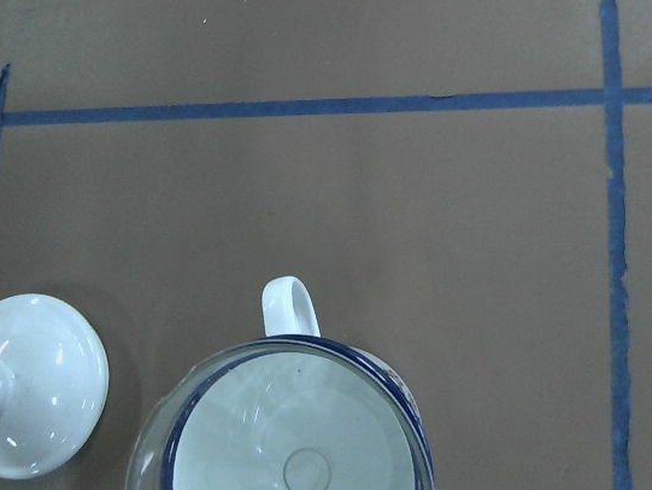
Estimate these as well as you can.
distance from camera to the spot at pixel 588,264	30.1cm
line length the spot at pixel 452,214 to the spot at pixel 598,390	12.2cm
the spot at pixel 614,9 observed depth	31.7cm
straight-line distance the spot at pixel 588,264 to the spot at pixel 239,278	20.0cm
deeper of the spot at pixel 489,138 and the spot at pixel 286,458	The spot at pixel 489,138
